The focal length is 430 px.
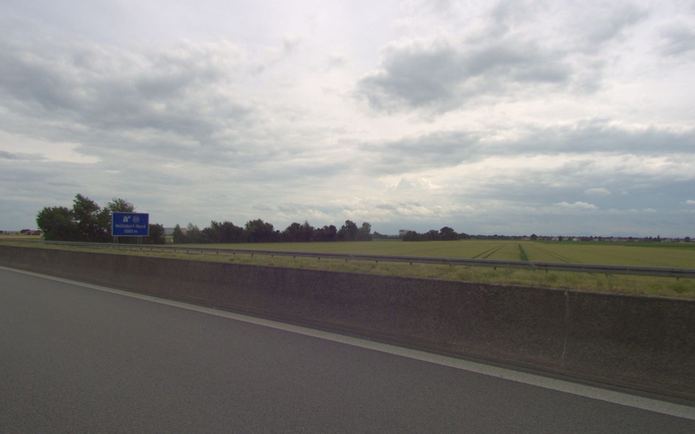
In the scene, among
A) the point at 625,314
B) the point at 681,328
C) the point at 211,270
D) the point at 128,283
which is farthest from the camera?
the point at 128,283

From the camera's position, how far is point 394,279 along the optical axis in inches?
239

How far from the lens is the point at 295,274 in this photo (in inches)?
282

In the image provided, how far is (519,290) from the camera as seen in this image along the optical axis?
198 inches

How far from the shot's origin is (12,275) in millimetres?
14236

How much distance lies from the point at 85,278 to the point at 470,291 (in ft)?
37.4

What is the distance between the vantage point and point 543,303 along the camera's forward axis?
488 cm

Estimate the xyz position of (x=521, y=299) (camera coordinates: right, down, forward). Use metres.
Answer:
(1.95, 0.90, 5.04)

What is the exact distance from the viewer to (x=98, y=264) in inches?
471

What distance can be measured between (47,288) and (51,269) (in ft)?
12.7

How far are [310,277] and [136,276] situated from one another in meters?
5.89

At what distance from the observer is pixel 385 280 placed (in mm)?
6101

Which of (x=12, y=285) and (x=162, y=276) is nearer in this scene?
(x=162, y=276)

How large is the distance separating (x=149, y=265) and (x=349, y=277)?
6.17 m

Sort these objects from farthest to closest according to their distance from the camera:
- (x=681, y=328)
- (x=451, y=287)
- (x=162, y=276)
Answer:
(x=162, y=276), (x=451, y=287), (x=681, y=328)

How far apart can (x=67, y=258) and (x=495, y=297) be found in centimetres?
1383

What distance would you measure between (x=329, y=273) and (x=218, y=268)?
298 cm

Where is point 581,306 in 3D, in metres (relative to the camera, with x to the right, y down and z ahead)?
(2.41, 0.90, 4.65)

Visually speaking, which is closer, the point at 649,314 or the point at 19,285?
the point at 649,314

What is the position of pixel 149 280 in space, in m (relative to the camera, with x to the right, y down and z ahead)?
(-4.76, 1.48, 10.06)

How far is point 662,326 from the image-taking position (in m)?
4.29

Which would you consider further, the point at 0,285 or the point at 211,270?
the point at 0,285

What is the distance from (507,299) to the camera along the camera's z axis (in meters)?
5.13
